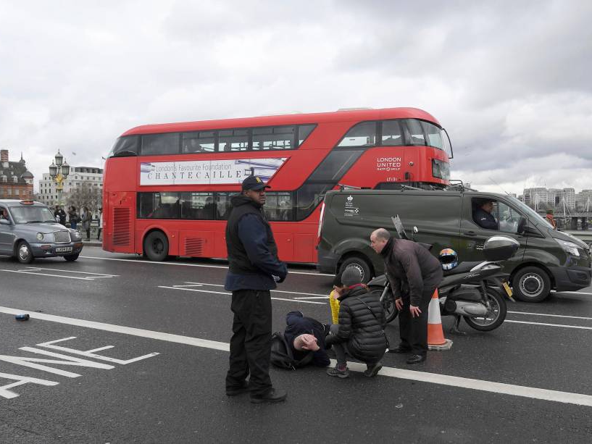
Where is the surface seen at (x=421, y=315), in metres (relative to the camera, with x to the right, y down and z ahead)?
(1.35, 1.00, 5.52)

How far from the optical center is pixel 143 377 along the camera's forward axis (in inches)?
192

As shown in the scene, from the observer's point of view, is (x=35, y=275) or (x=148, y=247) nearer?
(x=35, y=275)

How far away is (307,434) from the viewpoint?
3609 millimetres

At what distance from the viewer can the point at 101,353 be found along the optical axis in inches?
224

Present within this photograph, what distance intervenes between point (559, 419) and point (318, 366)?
2232 millimetres

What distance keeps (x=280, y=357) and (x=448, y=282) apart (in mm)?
2832

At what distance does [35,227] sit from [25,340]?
10.4 metres

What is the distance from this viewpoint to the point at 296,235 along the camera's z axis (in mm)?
14275

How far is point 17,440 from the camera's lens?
350cm

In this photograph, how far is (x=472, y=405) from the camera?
4.15 meters

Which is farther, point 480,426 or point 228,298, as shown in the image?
point 228,298

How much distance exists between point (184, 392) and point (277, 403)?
0.85m

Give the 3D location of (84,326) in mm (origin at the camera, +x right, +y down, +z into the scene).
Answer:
(-2914, 1436, 7012)

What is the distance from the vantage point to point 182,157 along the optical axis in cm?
1587

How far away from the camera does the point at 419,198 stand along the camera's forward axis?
407 inches

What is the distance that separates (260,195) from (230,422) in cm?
179

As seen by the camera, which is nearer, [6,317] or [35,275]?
[6,317]

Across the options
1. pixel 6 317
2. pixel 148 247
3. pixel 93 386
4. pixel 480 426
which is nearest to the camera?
pixel 480 426

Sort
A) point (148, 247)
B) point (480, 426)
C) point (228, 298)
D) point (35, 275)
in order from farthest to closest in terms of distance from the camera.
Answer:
1. point (148, 247)
2. point (35, 275)
3. point (228, 298)
4. point (480, 426)

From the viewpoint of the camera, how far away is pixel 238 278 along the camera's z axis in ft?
13.9

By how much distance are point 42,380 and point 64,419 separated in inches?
42.4

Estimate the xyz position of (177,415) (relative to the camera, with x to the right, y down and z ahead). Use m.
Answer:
(-0.92, 1.50, 3.96)
